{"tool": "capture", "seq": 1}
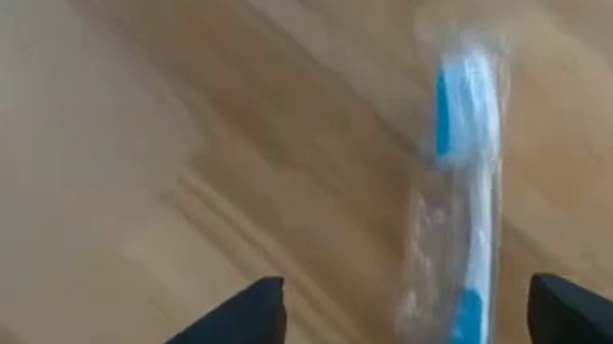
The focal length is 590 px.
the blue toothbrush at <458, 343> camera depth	15 cm.
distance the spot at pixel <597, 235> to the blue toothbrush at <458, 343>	5 cm.
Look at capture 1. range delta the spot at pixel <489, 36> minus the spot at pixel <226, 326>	9 cm.
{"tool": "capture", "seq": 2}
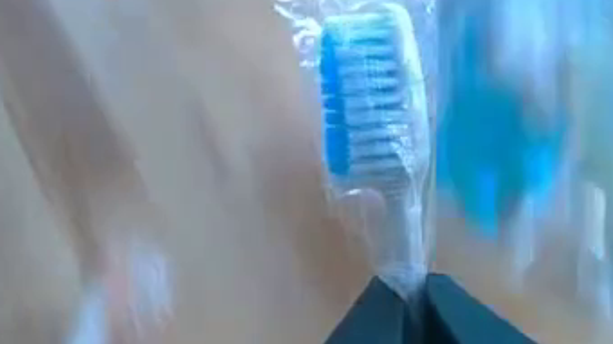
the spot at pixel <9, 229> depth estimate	26 cm.
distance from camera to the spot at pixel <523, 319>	25 cm.
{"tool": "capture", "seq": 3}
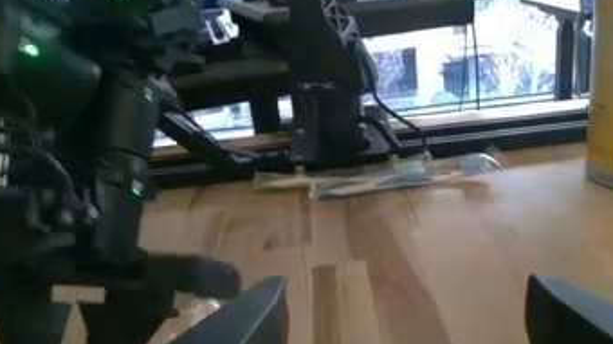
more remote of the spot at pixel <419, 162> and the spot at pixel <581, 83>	The spot at pixel <581, 83>.
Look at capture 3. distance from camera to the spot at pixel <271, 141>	76 cm.
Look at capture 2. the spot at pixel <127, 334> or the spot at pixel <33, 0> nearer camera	The spot at pixel <127, 334>.
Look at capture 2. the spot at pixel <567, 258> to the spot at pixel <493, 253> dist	4 cm.
